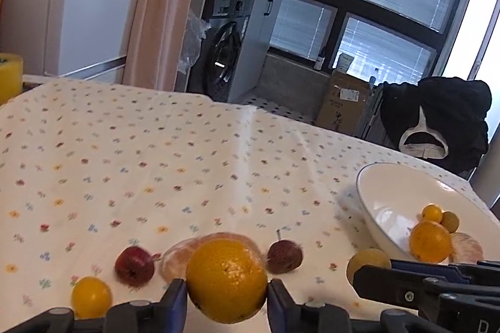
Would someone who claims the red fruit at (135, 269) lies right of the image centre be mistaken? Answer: yes
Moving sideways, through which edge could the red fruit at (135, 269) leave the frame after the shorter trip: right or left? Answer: left
